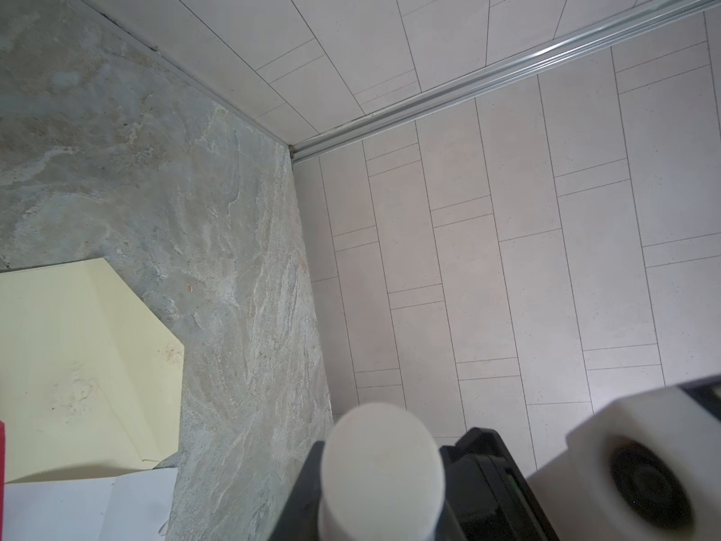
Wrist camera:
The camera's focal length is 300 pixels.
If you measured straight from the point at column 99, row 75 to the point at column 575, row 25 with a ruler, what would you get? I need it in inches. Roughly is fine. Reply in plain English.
29in or so.
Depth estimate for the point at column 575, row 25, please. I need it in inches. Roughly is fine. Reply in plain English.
About 22in.
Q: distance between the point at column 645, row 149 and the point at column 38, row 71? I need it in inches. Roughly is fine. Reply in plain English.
Estimated: 35in.
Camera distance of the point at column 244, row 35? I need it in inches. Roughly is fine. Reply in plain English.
19in, roughly.
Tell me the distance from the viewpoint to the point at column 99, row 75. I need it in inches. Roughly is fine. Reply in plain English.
14in or so.
